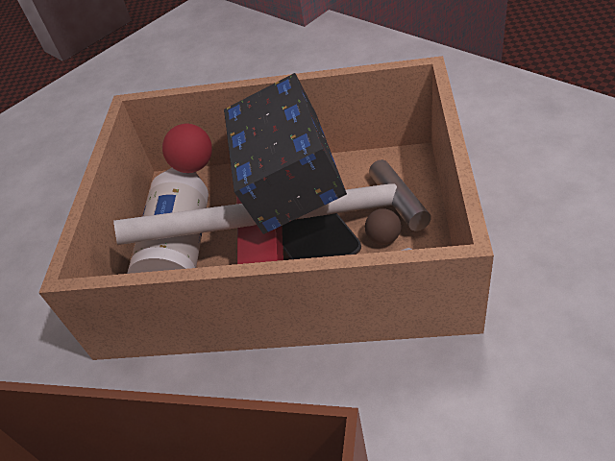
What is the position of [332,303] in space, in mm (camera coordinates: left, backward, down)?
(-22, -549, 66)

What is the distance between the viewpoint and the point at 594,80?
188.4 cm

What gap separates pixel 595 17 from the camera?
6.927 ft

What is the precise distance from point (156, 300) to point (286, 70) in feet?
1.684

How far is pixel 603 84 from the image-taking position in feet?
6.119

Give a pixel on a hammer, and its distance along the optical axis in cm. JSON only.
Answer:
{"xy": [240, 218], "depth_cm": 62.9}

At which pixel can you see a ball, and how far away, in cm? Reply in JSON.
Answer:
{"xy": [382, 227], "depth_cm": 64.5}

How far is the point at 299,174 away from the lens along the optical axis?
0.572m

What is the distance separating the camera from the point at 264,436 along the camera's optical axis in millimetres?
412

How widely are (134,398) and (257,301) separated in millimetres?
170

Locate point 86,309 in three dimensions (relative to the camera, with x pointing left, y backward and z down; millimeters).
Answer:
(206, -561, 74)

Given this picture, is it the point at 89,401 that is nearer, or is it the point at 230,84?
the point at 89,401

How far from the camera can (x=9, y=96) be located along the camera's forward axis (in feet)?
7.664

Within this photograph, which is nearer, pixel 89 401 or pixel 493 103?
pixel 89 401

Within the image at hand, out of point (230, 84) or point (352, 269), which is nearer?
point (352, 269)

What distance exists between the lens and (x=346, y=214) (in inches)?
28.04

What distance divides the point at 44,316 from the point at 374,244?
38.1 cm

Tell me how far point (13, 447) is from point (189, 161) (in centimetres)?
33.1

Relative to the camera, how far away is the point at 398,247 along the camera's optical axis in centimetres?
66.8
